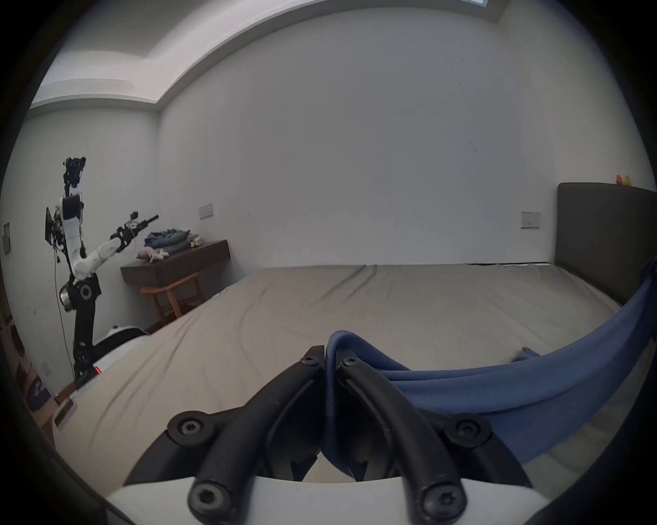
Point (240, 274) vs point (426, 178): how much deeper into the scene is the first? by 50.3 centimetres
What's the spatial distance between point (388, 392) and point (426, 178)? That's roughly 101.9 centimetres.
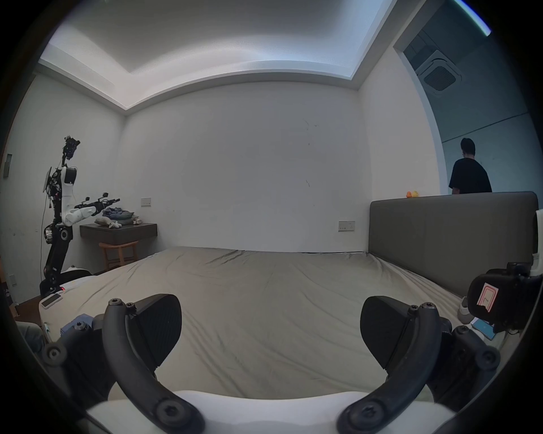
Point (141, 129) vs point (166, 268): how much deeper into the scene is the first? by 51.3 centimetres
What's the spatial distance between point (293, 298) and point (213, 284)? That's roughly 42.0 centimetres.
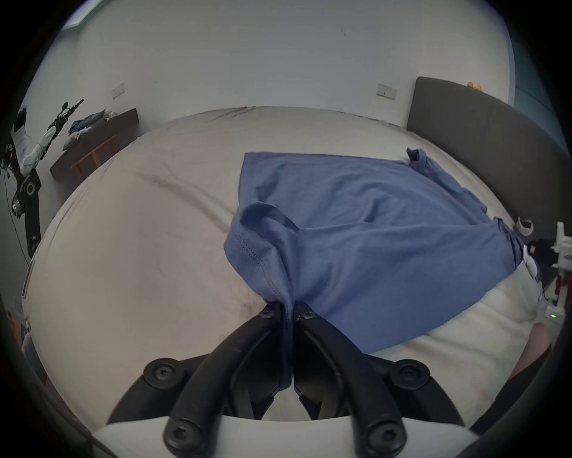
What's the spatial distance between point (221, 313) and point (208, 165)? That's roughly 30.6 centimetres.
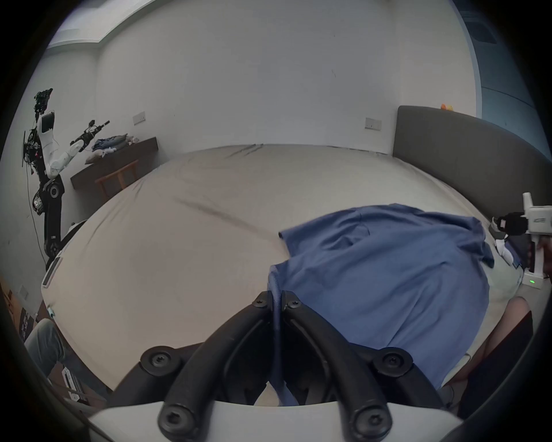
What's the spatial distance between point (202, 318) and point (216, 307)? That's roughly 2.8 centimetres.
